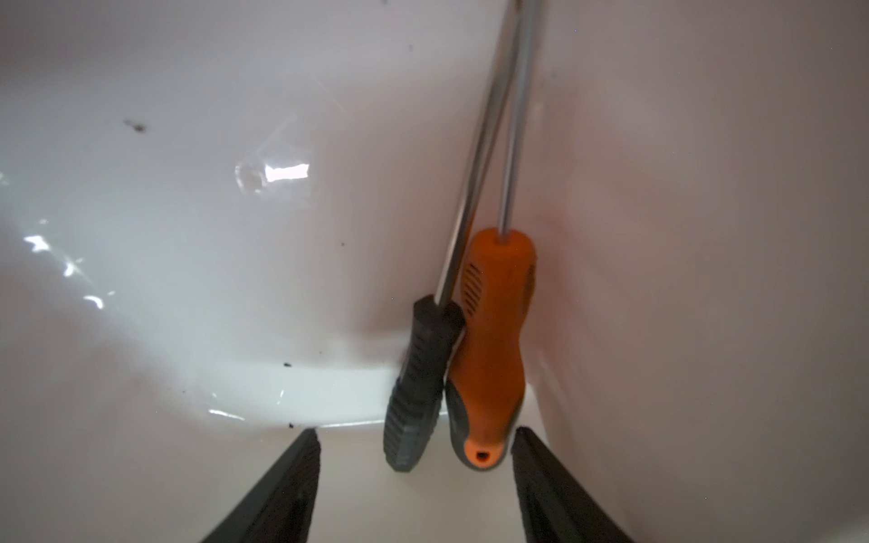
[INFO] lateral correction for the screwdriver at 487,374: right
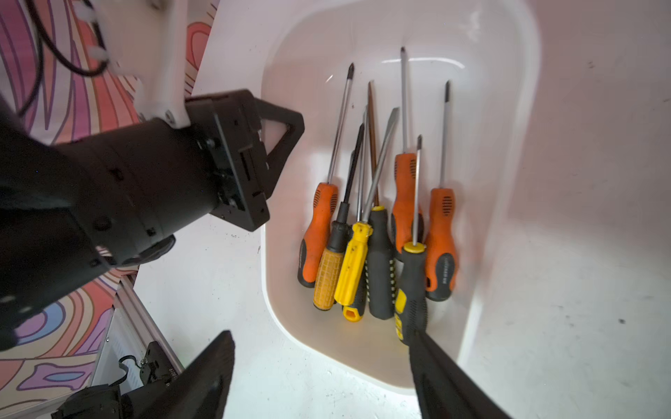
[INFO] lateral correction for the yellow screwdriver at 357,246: right
